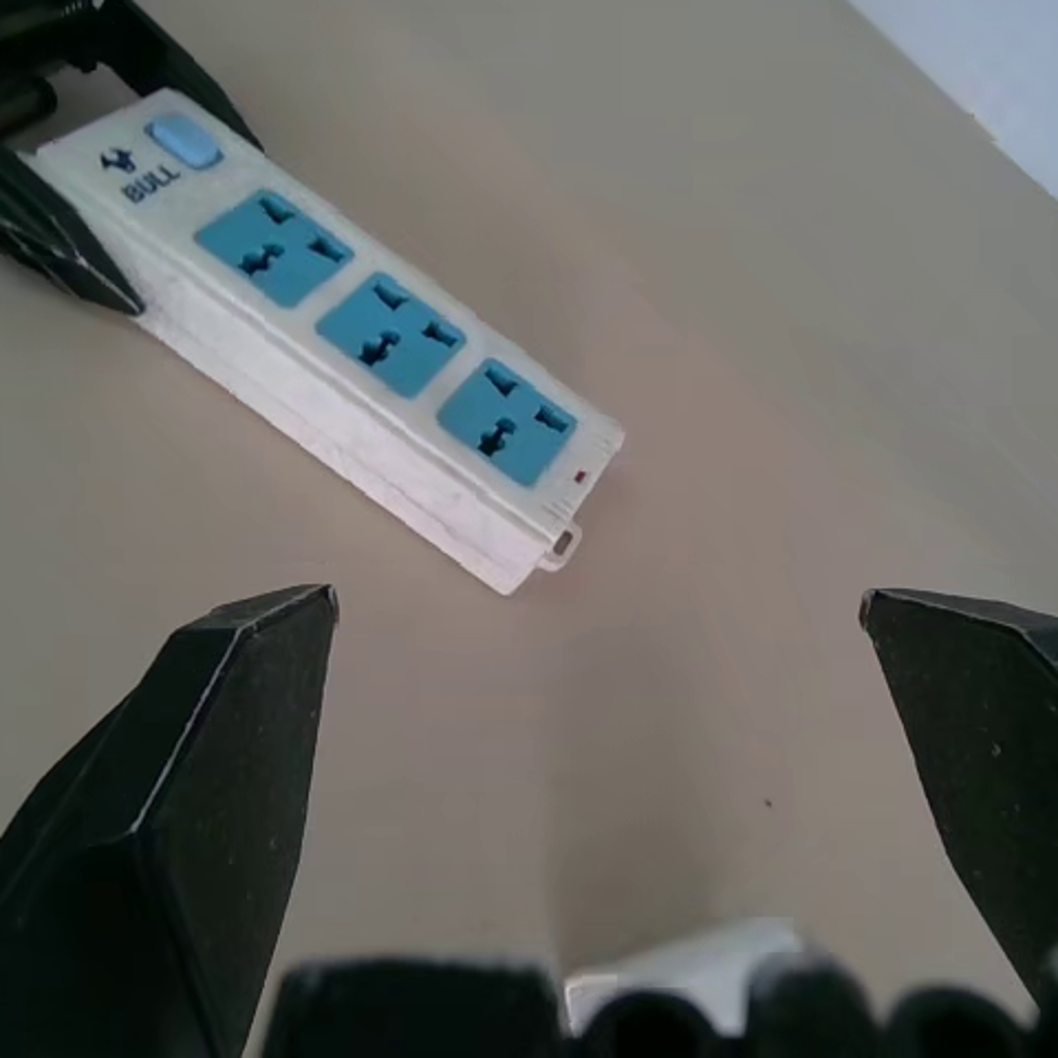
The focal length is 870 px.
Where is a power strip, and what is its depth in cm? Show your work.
Location: (265, 287)
Edge pixels: (64, 136), (572, 517)
Size in pixels = √((572 - 64)² + (517 - 136)²) = 635 px
True size ≈ 17.5 cm
Distance from the camera = focal length · true size / size in pixels = 870 · 17.5 / 635 = 24.0 cm
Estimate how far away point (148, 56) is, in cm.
27.1
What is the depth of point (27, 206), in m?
0.221
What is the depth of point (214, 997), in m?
0.066
